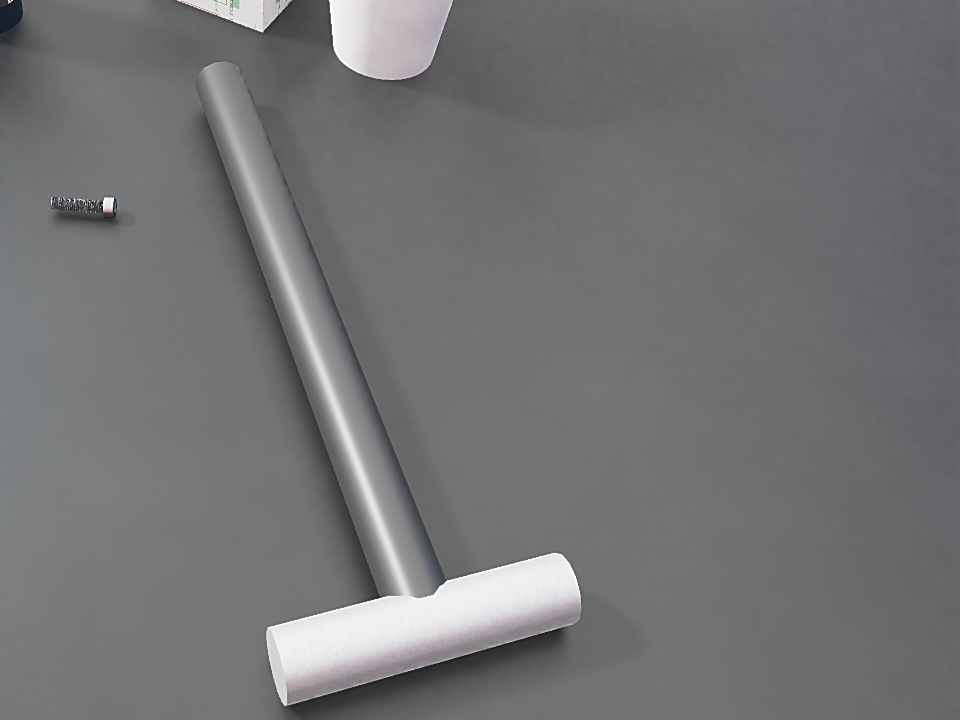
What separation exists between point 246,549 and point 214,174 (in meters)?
0.208

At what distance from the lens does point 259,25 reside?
25.86 inches

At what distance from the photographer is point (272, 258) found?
1.721 ft

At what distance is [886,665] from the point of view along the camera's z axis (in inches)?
18.51

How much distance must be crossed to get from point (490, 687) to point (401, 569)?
54mm

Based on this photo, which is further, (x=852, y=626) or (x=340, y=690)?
(x=852, y=626)

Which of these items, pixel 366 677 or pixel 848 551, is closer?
pixel 366 677

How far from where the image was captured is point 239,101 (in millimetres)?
582

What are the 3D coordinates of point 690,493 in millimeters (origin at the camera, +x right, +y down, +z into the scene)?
(88, 56, 508)

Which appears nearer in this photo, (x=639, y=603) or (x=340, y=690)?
(x=340, y=690)

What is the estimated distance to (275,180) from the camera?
55.2cm

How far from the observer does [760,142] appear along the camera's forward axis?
670mm

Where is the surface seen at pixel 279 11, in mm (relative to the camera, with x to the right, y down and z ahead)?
(-111, -193, 671)

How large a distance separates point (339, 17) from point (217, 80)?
80mm

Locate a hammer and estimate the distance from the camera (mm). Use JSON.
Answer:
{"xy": [362, 463], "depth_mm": 461}

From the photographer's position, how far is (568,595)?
0.439m

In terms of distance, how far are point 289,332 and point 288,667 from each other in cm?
15.4

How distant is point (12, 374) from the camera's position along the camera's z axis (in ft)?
1.609
